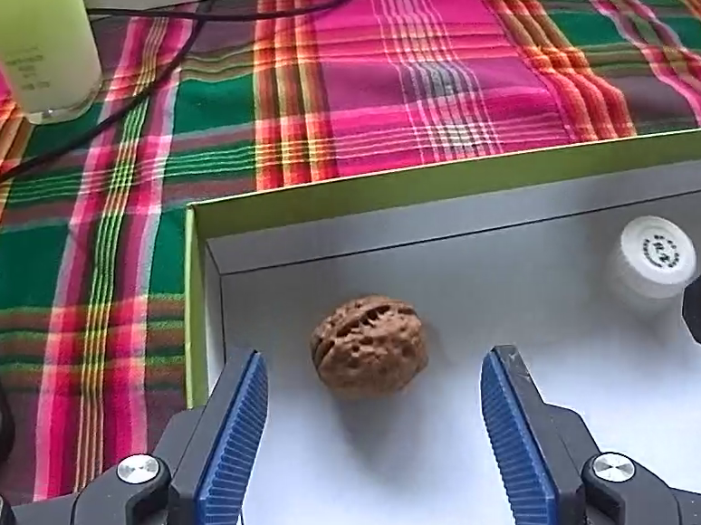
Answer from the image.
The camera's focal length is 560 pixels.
Please report the distance between the lens and the white cap at column 652, row 262. In cm, please. -> Looks like 15.4 cm.
What's the minimum gripper opening that fits around the walnut, in cm? -> I'd say 2.9 cm.
Please report the distance between the lens and the walnut. In cm, please. -> 13.4 cm or so.
